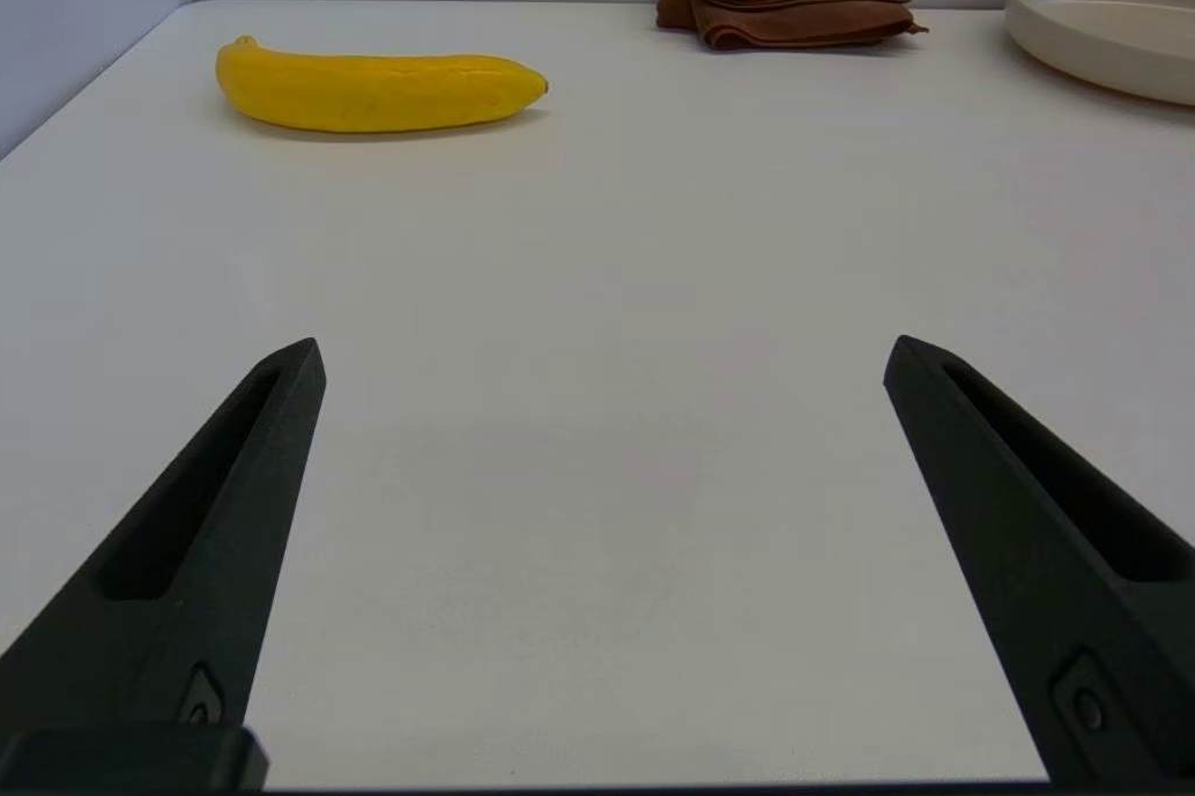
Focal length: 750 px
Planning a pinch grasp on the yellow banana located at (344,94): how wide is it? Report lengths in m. 0.038 metres, roughly.
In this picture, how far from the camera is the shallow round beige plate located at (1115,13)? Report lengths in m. 0.541 metres, roughly.
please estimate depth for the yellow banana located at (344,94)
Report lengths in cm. 38.3 centimetres, roughly.
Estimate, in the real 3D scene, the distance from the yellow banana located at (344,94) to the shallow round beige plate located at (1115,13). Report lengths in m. The distance is about 0.556 metres.
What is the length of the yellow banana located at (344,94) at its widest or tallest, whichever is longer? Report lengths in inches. It's 6.7 inches long.
